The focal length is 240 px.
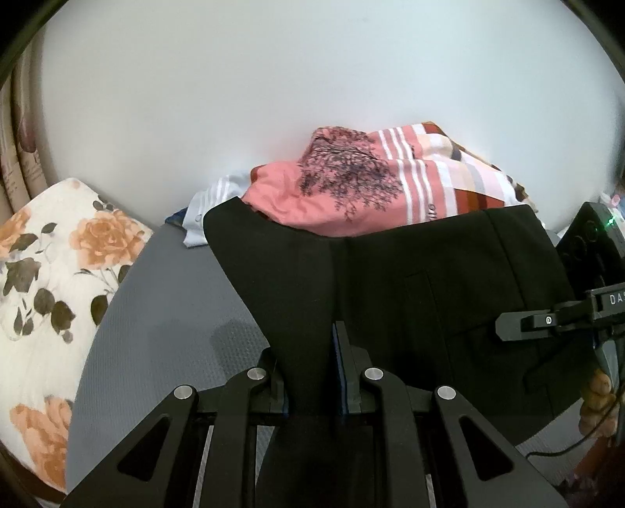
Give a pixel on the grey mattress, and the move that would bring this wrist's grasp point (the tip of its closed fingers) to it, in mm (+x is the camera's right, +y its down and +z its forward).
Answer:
(156, 313), offset (-221, 34, 153)

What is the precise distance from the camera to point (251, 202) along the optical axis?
37.2cm

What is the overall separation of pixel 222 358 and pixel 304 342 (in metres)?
0.19

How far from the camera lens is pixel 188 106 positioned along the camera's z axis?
0.36 metres

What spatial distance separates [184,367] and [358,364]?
236 millimetres

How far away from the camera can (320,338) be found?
0.11m

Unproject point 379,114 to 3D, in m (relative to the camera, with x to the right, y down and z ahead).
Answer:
(0.133, -0.304, 0.412)

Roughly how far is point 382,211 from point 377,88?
0.27 metres

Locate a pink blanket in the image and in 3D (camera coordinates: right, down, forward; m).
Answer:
(352, 176), at (0.062, -0.142, 0.370)

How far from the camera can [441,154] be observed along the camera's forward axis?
386 mm

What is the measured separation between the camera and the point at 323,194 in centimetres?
38.4

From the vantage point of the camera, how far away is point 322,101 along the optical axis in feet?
1.28

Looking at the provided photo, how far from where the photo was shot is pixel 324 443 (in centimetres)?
8.4

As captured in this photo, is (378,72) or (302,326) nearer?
(302,326)

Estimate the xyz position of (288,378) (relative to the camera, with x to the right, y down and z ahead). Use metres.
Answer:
(-0.010, 0.045, 0.087)

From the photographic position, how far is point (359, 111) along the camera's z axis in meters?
0.41

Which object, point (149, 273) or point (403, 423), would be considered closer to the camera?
point (403, 423)

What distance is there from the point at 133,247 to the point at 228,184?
237 millimetres

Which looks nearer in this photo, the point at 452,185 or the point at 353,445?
the point at 353,445

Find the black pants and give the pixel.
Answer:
[410, 274]
